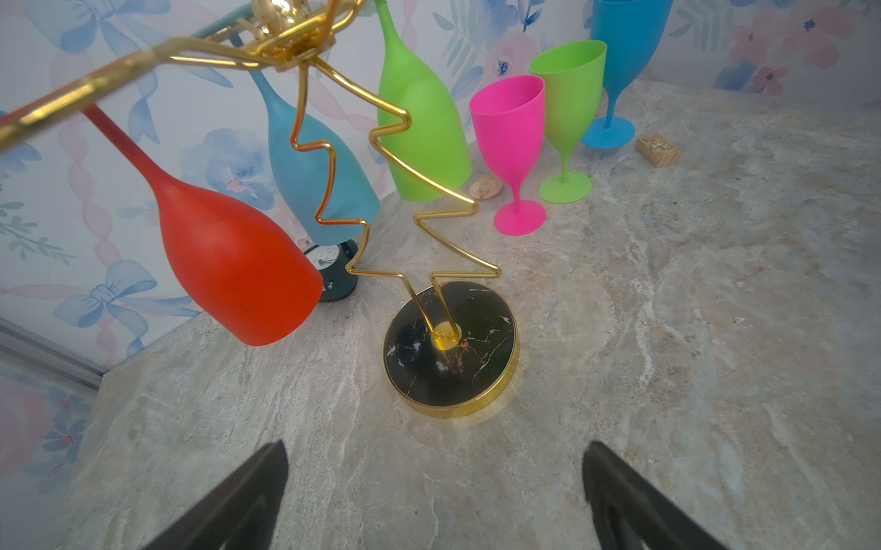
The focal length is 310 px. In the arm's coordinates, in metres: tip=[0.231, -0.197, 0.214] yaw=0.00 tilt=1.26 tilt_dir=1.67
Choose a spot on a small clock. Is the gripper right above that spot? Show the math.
Small clock: at (328, 258)
Spot straight below the gripper: (510, 549)
Error right in the image ≈ -0.204 m
Error up in the image ≈ 0.319 m
Image right, in the arm's axes = (cos(yaw), sin(yaw)) = (cos(0.00), sin(0.00)) = (1.000, 0.000)
Image up, in the arm's axes = (-sin(yaw), cos(yaw)) = (0.000, 1.000)
Move = error right * image right + error up * image up = -0.204 * (1.000, 0.000) + 0.319 * (0.000, 1.000) = (-0.204, 0.319) m
Target = tip + move = (0.231, -0.197) + (-0.204, 0.319) = (0.027, 0.122) m
Distance to move = sqrt((-0.204)^2 + 0.319^2) = 0.379 m
Lined up (within 0.02 m)? 0.379 >= 0.02, so no
